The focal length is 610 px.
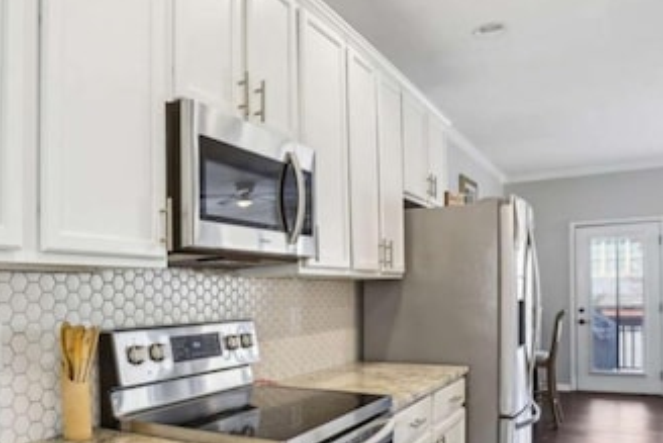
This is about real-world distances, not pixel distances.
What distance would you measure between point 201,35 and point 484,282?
2.04 metres

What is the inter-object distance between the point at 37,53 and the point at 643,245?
754 cm

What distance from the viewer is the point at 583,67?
4206 millimetres

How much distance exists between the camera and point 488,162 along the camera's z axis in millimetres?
7143

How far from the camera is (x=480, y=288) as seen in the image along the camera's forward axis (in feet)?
10.8

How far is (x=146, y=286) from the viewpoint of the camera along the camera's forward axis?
196 cm

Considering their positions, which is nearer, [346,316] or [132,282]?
[132,282]

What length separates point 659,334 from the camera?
289 inches

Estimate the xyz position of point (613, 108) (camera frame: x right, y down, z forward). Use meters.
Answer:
(2.14, -0.84, 5.22)

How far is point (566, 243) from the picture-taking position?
7867 mm

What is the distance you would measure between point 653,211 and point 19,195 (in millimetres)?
7630

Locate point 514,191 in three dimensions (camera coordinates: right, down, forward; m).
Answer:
(2.27, -0.34, 8.29)

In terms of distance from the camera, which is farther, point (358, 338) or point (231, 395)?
point (358, 338)

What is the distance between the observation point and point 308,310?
2.99 metres

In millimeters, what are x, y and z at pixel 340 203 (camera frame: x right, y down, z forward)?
(27, -69, 2664)

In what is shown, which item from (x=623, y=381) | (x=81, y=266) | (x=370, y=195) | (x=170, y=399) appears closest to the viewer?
(x=81, y=266)

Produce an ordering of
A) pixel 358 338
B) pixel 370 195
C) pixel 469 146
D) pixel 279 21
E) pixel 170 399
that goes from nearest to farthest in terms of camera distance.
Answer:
1. pixel 170 399
2. pixel 279 21
3. pixel 370 195
4. pixel 358 338
5. pixel 469 146

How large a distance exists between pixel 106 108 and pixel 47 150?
0.22 m

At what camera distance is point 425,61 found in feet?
12.8

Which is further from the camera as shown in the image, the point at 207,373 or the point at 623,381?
the point at 623,381

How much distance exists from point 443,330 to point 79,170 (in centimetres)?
241

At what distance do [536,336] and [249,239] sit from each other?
2423mm

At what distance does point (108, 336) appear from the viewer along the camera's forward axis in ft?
5.63
